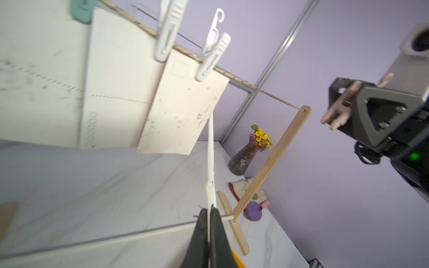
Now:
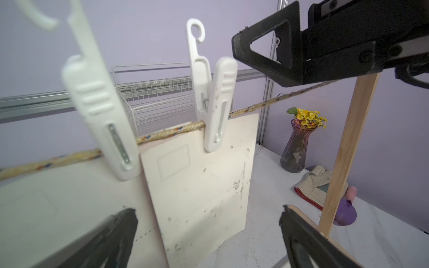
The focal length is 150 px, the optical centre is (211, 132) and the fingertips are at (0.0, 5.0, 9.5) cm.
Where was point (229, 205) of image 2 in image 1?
[189, 127]
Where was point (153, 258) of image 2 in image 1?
[136, 122]
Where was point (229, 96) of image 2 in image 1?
[220, 52]
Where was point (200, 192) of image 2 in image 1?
[180, 103]
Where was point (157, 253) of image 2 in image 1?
[141, 120]
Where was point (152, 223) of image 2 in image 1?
[149, 98]
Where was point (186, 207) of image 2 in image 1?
[169, 104]
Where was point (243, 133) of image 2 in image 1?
[218, 87]
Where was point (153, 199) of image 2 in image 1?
[161, 80]
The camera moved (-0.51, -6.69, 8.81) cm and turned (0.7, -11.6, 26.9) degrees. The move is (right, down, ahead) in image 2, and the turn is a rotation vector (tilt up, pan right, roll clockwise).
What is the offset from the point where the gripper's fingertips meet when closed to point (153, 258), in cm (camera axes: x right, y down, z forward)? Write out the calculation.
Match in image 1: (136, 122)
Lens distortion: small, but non-square pixels can throw off triangulation
Depth by eye ≈ 11.7 cm
Right of the camera ≈ -4.5 cm
Down from the camera ≈ 9.3 cm
Offset = (right, down, depth) - fingertips = (-4.5, 9.3, 11.7) - (0.0, 5.0, 9.5) = (-4.5, 4.3, 2.2) cm
If I closed now, would that point be between the fingertips? no
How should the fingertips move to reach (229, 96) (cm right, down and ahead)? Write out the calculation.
Match in image 1: (220, 52)
Lens distortion: small, but non-square pixels can throw off triangulation
Depth by eye ≈ 8.5 cm
Right of the camera = (x - centre x) × depth / focal length = (229 - 211) × 8.5 / 150 = 1.0 cm
Down from the camera = (y - centre y) × depth / focal length = (96 - 132) × 8.5 / 150 = -2.0 cm
Offset = (right, down, depth) - fingertips = (1.0, -2.0, 8.5) - (0.0, 5.0, 9.5) = (1.0, -7.0, -1.0) cm
If I closed now, would that point be between the fingertips? no
